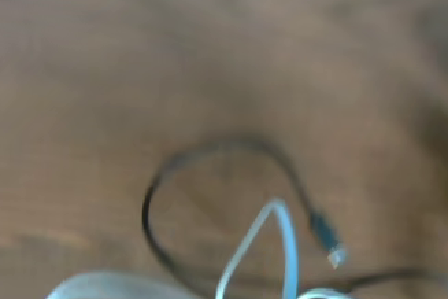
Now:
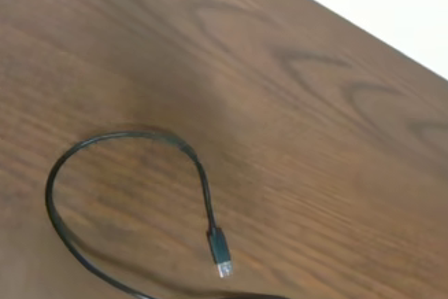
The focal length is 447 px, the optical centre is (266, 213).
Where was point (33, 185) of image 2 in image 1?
[131, 227]
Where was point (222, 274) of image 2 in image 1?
[335, 265]
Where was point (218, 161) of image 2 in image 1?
[300, 148]
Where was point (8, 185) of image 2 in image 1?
[111, 234]
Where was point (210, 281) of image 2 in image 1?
[327, 273]
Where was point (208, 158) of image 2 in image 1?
[289, 148]
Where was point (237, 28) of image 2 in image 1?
[280, 4]
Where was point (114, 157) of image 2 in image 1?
[197, 177]
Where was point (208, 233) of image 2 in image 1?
[310, 227]
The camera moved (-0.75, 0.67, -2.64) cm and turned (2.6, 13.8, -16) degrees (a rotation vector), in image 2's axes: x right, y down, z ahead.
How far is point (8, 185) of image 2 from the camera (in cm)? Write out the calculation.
Match in image 1: (111, 234)
Lens distortion: small
With the camera's turn undone = (111, 234) rotated by (-2.6, -13.8, 16) degrees = (-25, 193)
Shift in x = -25 - 8 = -33 px
Pixels from centre = -25 - 266 = -291 px
Depth = (focal length * move right - pixels from centre * move ahead) / shift = (447 * (-0.75) - (-291) * (-2.64)) / (-33) = (-335.25 - 768.24) / (-33) = -1103.49 / (-33) = 33.4 cm
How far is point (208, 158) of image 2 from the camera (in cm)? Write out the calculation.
Match in image 1: (289, 148)
Lens distortion: small
With the camera's turn undone = (289, 148) rotated by (-2.6, -13.8, 16) degrees = (196, 162)
Shift in x = 196 - 208 = -12 px
Pixels from centre = 196 - 266 = -70 px
Depth = (focal length * move right - pixels from centre * move ahead) / shift = (447 * (-0.75) - (-70) * (-2.64)) / (-12) = (-335.25 - 184.8) / (-12) = -520.05 / (-12) = 43.3 cm
